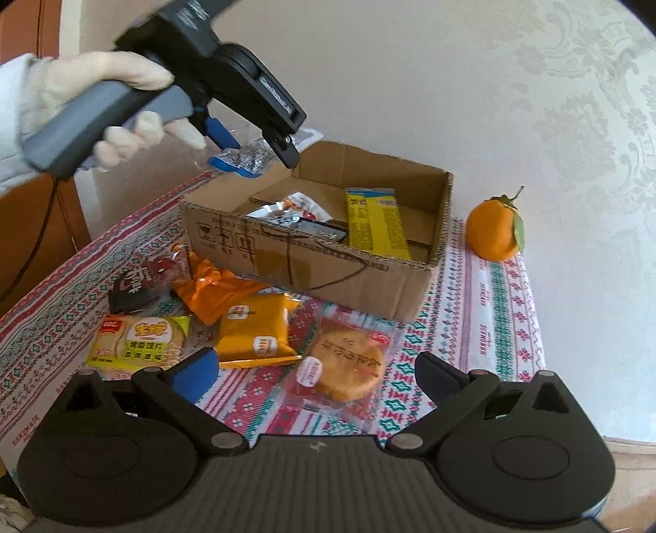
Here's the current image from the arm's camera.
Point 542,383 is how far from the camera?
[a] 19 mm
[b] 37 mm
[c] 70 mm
c
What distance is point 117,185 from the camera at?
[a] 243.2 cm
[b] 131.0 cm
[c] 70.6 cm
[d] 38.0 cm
c
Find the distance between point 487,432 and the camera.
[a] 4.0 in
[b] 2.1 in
b
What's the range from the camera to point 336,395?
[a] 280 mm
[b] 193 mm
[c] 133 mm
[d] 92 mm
b
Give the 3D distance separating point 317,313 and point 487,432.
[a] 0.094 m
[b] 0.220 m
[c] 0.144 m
b
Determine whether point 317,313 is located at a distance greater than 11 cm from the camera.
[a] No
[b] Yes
b
